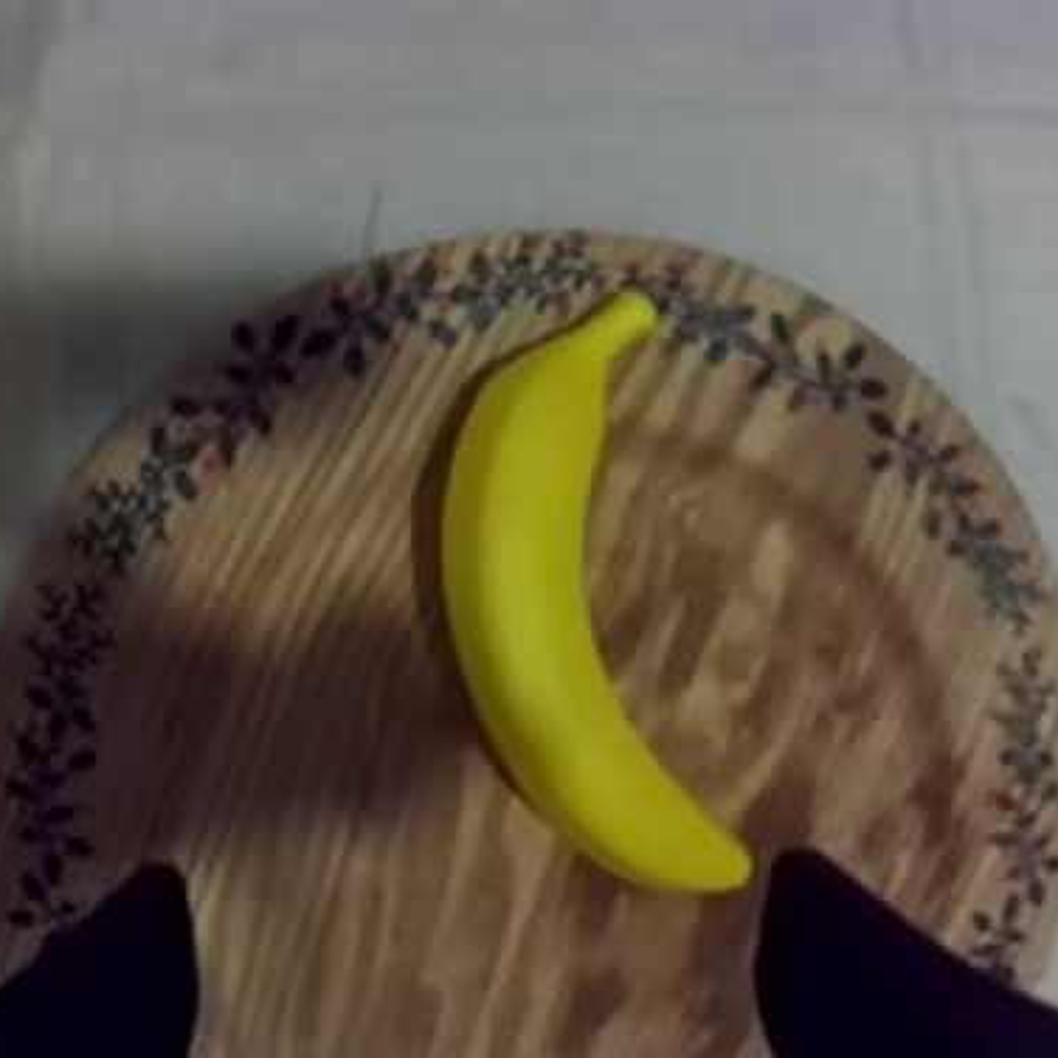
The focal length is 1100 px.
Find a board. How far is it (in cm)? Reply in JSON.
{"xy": [218, 735], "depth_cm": 29.0}
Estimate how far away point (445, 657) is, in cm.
29.5
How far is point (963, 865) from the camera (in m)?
0.296
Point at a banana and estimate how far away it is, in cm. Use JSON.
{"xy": [558, 606], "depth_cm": 27.7}
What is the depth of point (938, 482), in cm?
29.6
